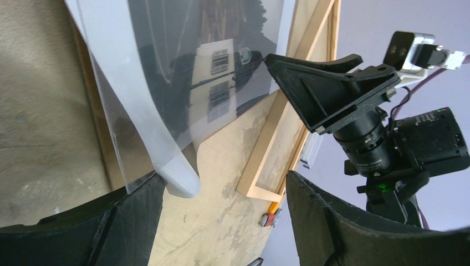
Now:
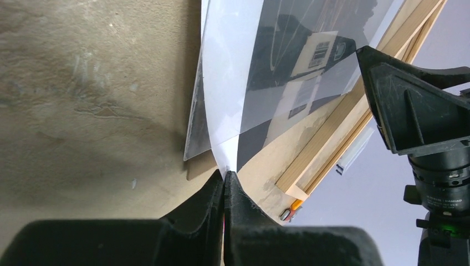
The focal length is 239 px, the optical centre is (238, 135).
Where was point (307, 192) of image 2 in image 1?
[279, 192]
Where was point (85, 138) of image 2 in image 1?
out of view
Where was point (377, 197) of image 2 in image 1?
[347, 180]
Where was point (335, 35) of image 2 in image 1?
[231, 43]
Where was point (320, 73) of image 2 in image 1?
[231, 78]
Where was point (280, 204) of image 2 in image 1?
[254, 210]
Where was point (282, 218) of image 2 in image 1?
[262, 224]
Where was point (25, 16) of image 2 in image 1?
out of view
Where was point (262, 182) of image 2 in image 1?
[219, 190]
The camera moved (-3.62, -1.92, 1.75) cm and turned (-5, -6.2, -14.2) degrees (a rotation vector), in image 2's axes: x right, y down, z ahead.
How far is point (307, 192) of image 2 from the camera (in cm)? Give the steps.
In image 1: (279, 192)
Lens distortion: small
Corrected for the turn = (279, 192) rotated by (5, 6.2, 14.2) degrees = (292, 183)
Parallax in x = 292 - 307 = -15 px
Pixels from centre = 292 - 238 = 54 px
Depth = (focal length * move right - pixels from centre * move ahead) / parallax = (239 * (-3.62) - 54 * 1.75) / (-15) = (-865.18 - 94.5) / (-15) = -959.68 / (-15) = 64.0 cm
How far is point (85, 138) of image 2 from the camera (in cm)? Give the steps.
In image 1: out of view, so can't triangulate
Depth ≈ 9.0 cm
